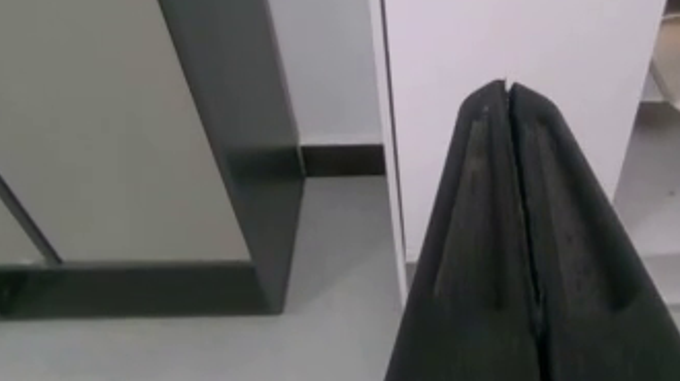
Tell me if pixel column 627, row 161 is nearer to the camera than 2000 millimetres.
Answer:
Yes.
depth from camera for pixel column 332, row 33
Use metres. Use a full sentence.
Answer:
In this image, the depth of pixel column 332, row 33 is roughly 0.950 metres.
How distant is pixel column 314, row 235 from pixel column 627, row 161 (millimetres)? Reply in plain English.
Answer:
Straight-line distance, pixel column 627, row 161 to pixel column 314, row 235: 482 millimetres.
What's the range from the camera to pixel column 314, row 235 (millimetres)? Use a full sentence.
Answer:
Looking through the camera, pixel column 314, row 235 is about 1065 millimetres away.
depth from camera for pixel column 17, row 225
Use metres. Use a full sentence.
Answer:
In this image, the depth of pixel column 17, row 225 is roughly 0.866 metres.
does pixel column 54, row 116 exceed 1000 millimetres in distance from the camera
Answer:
No.
